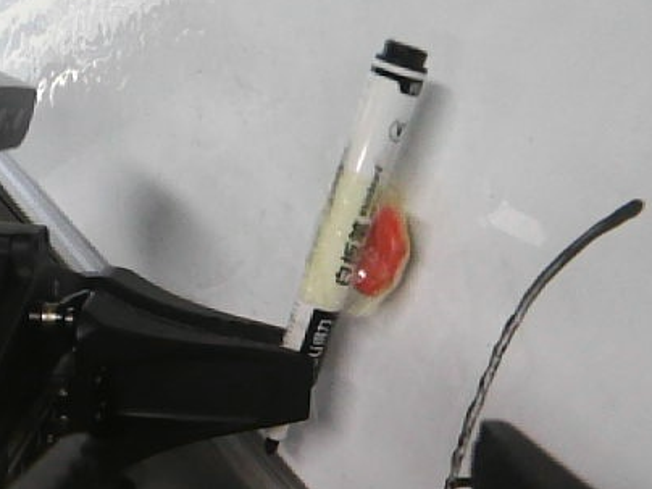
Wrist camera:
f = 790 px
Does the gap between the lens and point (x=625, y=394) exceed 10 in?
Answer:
No.
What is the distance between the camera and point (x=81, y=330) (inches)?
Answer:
8.3 in.
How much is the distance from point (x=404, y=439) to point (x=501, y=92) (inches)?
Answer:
4.3 in.
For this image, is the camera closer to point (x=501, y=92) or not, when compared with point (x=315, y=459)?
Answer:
Yes.
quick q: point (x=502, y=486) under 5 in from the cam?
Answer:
Yes.
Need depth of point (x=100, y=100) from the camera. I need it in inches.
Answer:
16.0 in.
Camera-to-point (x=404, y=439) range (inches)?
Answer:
9.8 in.
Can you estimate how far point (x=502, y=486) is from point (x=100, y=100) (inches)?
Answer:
13.9 in.
